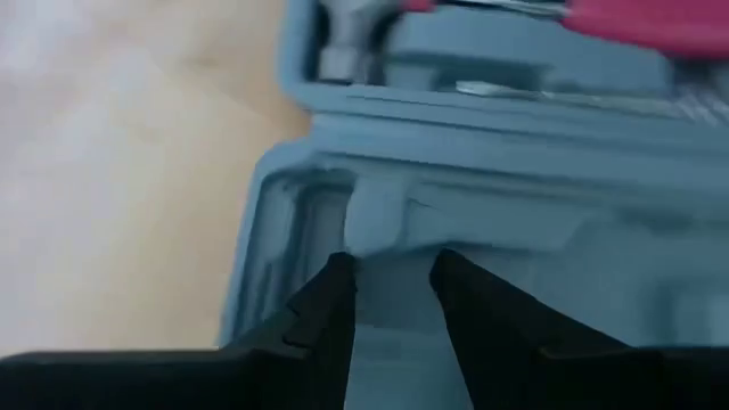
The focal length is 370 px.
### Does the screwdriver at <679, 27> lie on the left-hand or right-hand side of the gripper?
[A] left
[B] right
B

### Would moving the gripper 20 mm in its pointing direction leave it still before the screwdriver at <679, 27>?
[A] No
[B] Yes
B

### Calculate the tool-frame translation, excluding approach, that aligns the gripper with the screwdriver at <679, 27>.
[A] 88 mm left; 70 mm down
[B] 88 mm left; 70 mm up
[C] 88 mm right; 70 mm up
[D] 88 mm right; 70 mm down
C

